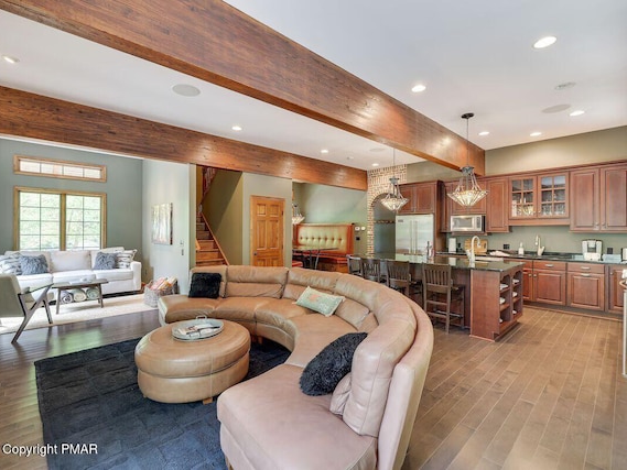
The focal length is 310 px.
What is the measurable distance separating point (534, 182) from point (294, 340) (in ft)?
18.5

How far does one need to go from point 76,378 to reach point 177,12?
3.34 meters

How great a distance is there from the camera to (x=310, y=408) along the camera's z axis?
1.65 meters

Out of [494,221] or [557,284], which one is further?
[494,221]

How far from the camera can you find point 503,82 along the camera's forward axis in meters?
3.55

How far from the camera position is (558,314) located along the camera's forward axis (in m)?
5.29

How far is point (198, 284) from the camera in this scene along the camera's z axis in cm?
431

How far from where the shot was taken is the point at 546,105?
4215 millimetres

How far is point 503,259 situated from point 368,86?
4.52 meters

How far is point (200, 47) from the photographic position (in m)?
2.23

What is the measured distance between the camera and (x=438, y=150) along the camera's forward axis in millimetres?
4886

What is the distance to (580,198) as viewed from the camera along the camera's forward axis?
17.9 ft

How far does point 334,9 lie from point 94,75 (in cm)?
274

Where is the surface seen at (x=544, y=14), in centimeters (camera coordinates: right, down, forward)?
(183, -174, 245)

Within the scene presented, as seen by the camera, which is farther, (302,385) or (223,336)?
(223,336)

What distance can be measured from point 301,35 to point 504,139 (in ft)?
15.7

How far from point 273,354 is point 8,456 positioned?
7.22 feet

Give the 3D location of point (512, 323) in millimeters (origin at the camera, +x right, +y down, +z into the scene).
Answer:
(2845, 1260, 4425)

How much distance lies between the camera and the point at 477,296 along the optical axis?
4.17m

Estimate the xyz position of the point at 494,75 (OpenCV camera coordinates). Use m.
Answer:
(1.98, -1.75, 3.40)

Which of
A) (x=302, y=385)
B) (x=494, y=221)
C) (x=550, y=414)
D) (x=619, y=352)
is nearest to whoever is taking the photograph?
(x=302, y=385)

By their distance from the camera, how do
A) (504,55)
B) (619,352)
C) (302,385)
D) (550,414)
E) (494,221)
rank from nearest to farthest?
(302,385)
(550,414)
(504,55)
(619,352)
(494,221)

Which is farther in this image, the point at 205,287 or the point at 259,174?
the point at 259,174
